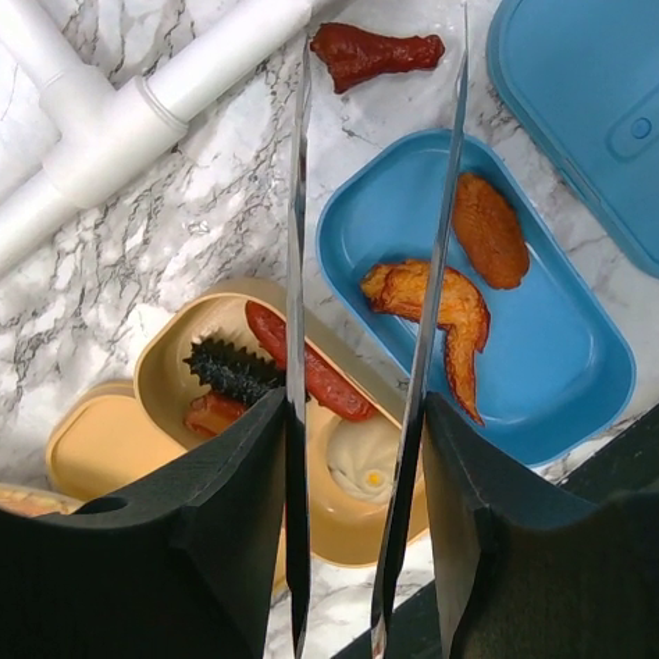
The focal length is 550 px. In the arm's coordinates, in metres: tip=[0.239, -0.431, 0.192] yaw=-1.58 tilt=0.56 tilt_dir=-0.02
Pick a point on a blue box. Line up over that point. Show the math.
Blue box: pixel (558, 353)
Where the gripper would land: (367, 282)
Error right in the picture ≈ 0.112 m
Error up in the picture ≈ -0.048 m
Picture right, in the arm's axes = (cos(yaw), sin(yaw)) = (cos(-1.58), sin(-1.58)) = (-0.009, -1.000)
Picture up, in the arm's axes = (-sin(yaw), cos(yaw)) = (1.000, -0.009)
Move = error right * picture right + error up * picture up = 0.112 * (-0.009, -1.000) + (-0.048) * (1.000, -0.009) = (-0.049, -0.112) m
Goal = tip + move = (0.239, -0.431) + (-0.049, -0.112) = (0.190, -0.543) m
Length of the move = sqrt((-0.049)^2 + (-0.112)^2) = 0.122 m
Lined up before the move (within 0.02 m)? 0.122 >= 0.02, so no
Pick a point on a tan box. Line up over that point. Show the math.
Tan box: pixel (161, 360)
Where the gripper would land: (367, 282)
Error right in the picture ≈ -0.119 m
Error up in the picture ≈ -0.047 m
Picture right, in the arm's axes = (cos(yaw), sin(yaw)) = (cos(-1.58), sin(-1.58)) = (-0.009, -1.000)
Picture up, in the arm's axes = (-sin(yaw), cos(yaw)) = (1.000, -0.009)
Move = error right * picture right + error up * picture up = -0.119 * (-0.009, -1.000) + (-0.047) * (1.000, -0.009) = (-0.046, 0.119) m
Goal = tip + move = (0.239, -0.431) + (-0.046, 0.119) = (0.193, -0.312) m
Length of the move = sqrt((-0.046)^2 + 0.119^2) = 0.128 m
Lined up before the move (within 0.02 m)? 0.128 >= 0.02, so no
